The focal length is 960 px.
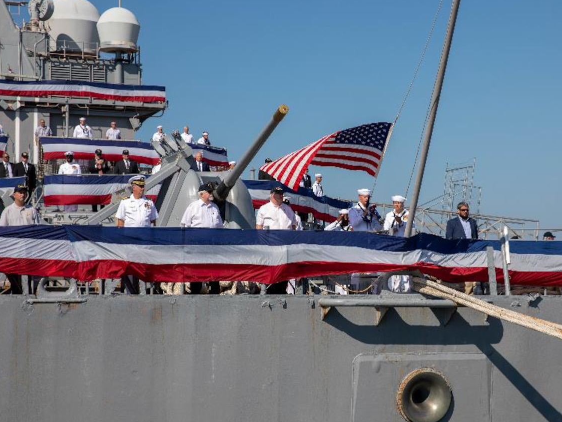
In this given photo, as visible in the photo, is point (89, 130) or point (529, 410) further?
point (89, 130)

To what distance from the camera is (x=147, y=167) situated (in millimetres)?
22697

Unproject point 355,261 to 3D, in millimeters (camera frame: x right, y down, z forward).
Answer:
(676, 461, 8706)

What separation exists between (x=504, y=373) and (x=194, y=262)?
298cm

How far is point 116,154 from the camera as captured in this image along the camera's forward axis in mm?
19766

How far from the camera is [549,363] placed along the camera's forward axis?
28.8ft

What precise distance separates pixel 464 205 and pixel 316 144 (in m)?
1.81

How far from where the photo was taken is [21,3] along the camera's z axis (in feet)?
72.3

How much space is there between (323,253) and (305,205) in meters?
9.75

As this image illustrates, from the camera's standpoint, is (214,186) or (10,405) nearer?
(10,405)

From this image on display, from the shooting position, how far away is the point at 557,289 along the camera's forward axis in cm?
1029

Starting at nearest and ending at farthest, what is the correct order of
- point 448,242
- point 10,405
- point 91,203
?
point 10,405
point 448,242
point 91,203

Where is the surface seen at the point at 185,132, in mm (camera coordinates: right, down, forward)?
(-2176, -1795, 22018)

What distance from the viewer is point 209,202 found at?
32.5 ft

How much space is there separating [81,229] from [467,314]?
347 cm

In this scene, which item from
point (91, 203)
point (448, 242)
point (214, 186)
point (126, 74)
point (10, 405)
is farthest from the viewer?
point (126, 74)

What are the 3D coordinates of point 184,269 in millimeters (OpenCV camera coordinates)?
(-839, 507, 8393)

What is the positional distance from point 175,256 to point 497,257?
311 centimetres

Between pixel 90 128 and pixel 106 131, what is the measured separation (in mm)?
691

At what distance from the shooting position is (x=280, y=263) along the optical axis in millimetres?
8524

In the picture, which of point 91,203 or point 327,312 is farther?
point 91,203

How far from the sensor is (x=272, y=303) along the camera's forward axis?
8.07m

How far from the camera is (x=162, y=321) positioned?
25.9 ft
